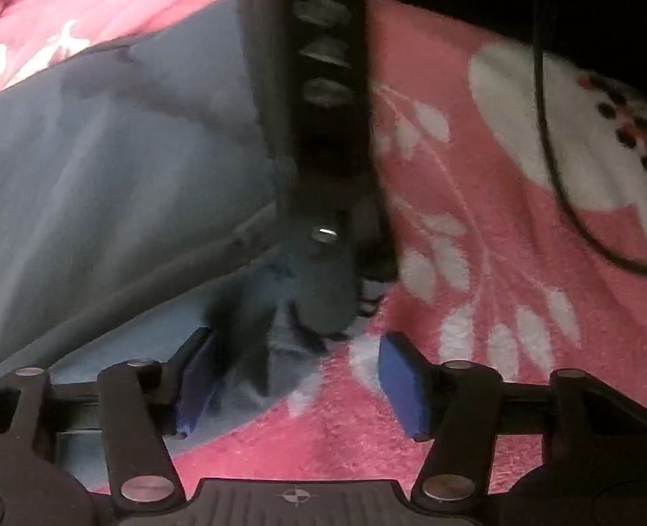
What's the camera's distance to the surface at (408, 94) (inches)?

Around 8.5 in.

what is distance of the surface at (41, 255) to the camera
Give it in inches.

Around 7.5 in.

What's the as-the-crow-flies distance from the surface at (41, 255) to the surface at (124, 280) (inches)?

Around 1.8 in.

